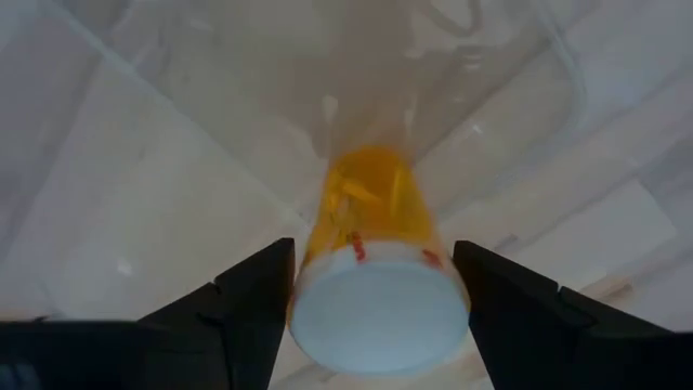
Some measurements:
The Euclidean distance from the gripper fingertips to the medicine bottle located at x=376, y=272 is 1.3 inches.
